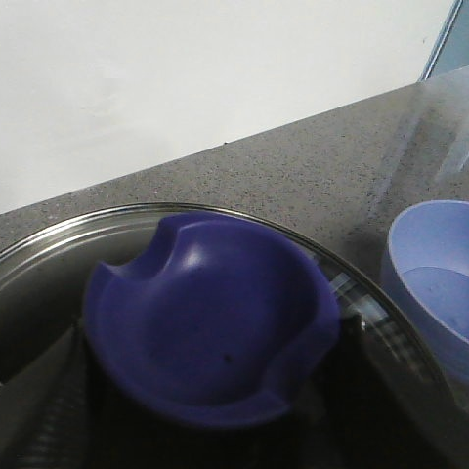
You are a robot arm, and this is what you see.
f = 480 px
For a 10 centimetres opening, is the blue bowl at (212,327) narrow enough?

Yes

